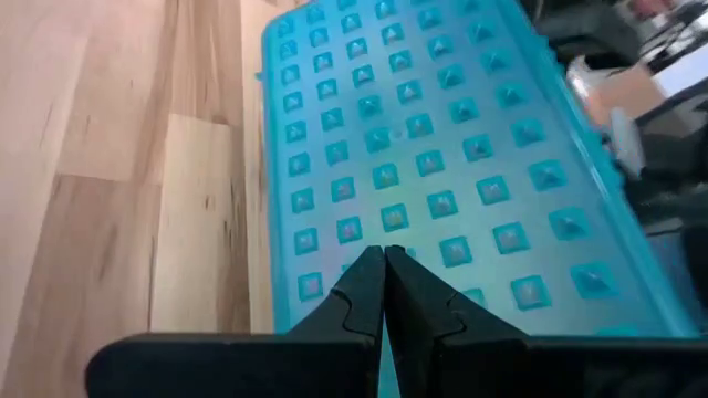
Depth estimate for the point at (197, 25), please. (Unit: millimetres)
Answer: approx. 248mm
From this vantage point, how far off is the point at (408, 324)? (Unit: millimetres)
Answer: approx. 76mm
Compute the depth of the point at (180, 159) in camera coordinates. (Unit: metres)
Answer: approx. 0.195m
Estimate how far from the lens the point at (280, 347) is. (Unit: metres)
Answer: approx. 0.035m
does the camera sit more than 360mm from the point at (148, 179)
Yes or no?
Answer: no
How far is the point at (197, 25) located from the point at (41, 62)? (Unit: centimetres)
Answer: approx. 10.0cm
